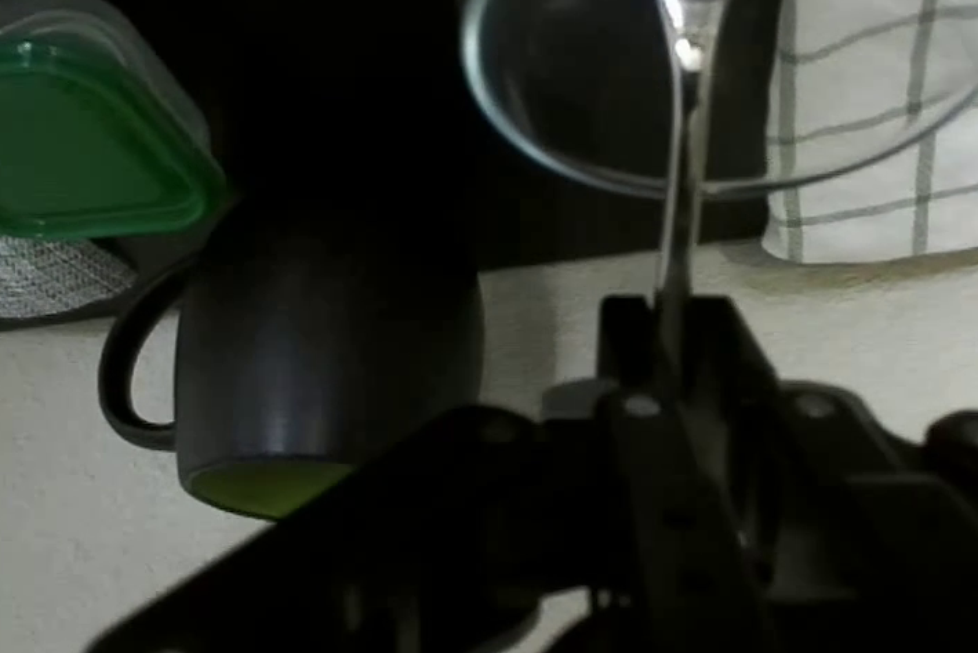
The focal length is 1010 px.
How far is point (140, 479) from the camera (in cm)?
43.8
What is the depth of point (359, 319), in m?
0.311
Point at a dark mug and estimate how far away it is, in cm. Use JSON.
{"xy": [326, 297], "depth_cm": 31.2}
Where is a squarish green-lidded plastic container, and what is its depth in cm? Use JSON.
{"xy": [13, 97], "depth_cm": 26.5}
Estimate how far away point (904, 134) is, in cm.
28.2
